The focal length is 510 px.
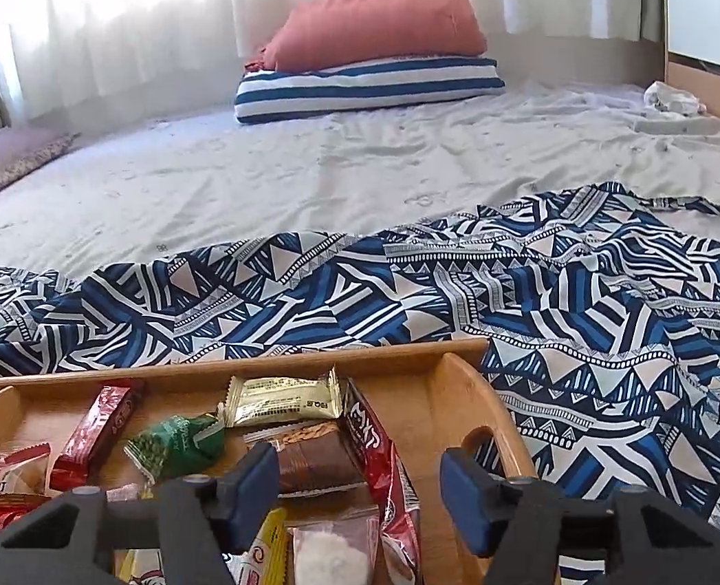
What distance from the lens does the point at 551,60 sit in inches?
54.97

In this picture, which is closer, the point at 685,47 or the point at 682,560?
the point at 682,560

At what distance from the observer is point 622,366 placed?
1.014 ft

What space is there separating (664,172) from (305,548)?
68.6 centimetres

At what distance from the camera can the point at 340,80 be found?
1115mm

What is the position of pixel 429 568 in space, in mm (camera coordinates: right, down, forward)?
(31, 123, 205)

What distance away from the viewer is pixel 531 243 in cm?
48.1

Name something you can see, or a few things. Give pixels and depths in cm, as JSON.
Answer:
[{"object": "red-and-black sachet", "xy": [388, 471], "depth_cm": 22.9}, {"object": "tray", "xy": [478, 402], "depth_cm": 26.3}]

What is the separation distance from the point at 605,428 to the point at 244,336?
269mm

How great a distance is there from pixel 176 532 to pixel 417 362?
0.845ft

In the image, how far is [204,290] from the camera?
0.444m

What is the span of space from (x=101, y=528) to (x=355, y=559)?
0.498ft

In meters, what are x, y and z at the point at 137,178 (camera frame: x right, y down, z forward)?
(-0.413, -0.218, 0.883)

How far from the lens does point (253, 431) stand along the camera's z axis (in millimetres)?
289

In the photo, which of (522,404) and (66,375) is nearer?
(522,404)

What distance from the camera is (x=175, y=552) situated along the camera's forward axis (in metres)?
0.065

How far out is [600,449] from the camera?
0.832ft

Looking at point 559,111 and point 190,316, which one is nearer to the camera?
point 190,316
